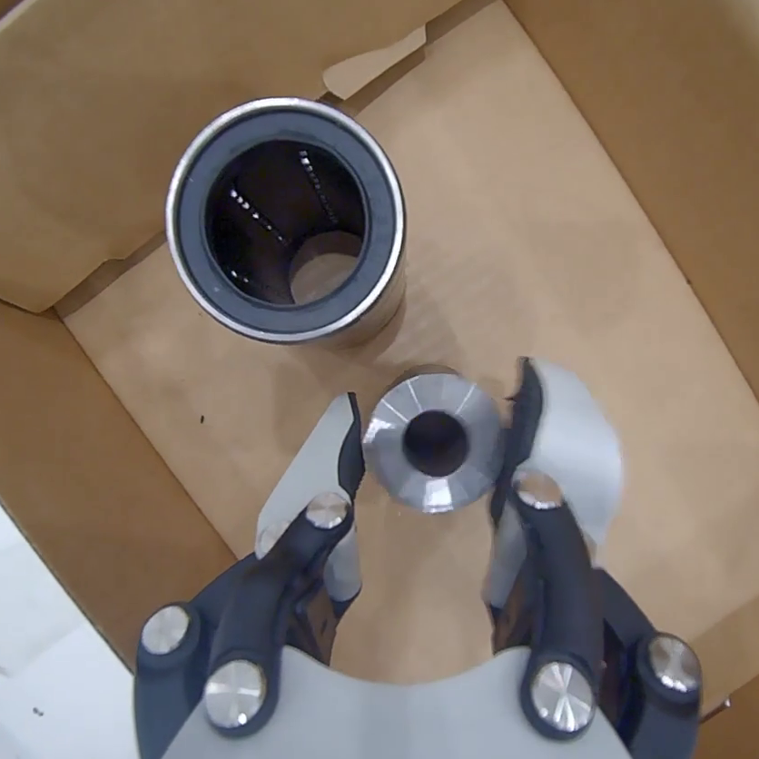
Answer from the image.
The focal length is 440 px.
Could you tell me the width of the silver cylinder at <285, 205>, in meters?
roughly 0.050 meters

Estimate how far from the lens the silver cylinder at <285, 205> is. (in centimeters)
Looks like 11.8 centimeters.

